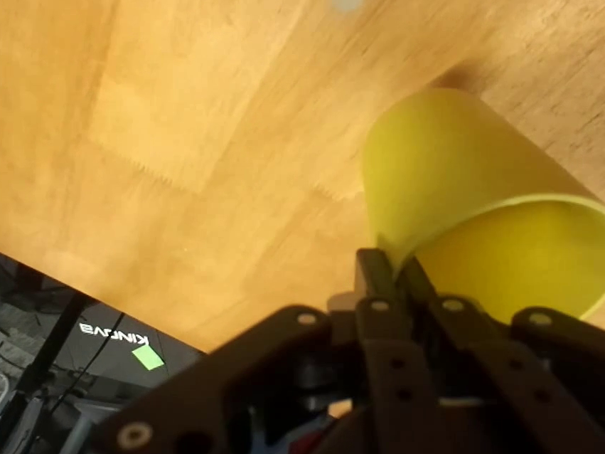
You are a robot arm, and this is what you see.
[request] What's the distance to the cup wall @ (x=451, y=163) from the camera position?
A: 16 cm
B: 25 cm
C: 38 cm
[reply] A
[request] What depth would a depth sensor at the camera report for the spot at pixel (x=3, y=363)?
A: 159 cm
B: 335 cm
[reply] B
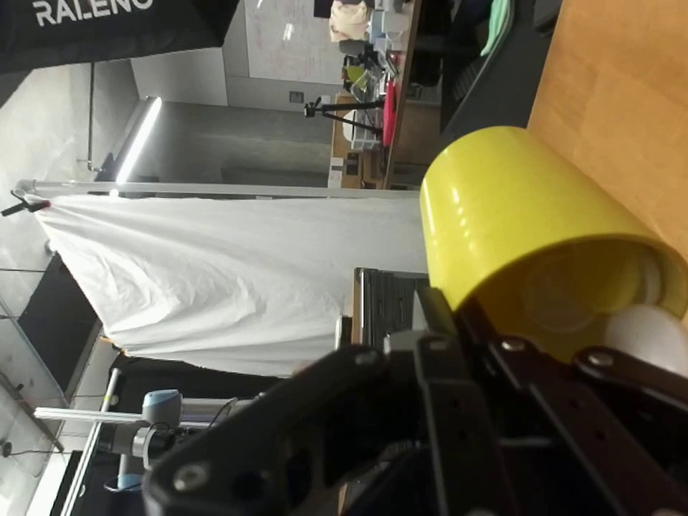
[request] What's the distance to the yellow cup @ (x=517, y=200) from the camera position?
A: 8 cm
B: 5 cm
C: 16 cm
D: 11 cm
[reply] C
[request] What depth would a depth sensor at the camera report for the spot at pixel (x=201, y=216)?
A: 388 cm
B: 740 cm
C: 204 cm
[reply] C
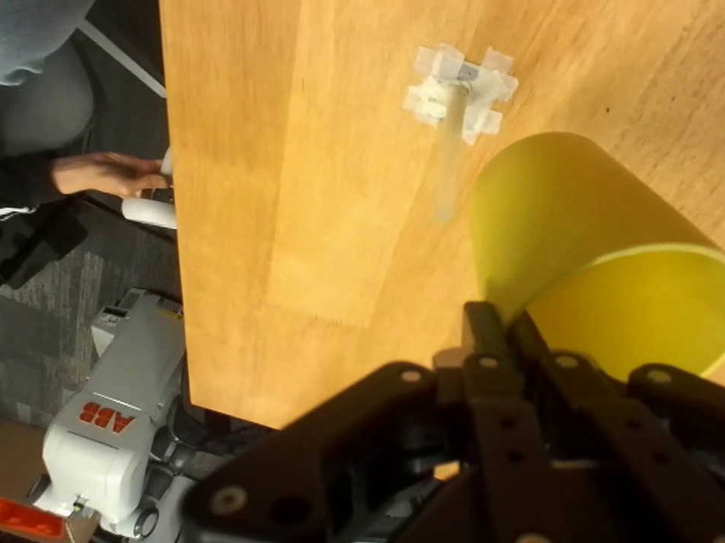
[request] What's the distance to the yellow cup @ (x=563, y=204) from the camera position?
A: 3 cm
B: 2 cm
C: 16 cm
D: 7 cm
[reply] C
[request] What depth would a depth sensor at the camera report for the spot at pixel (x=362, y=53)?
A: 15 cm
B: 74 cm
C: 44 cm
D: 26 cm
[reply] D
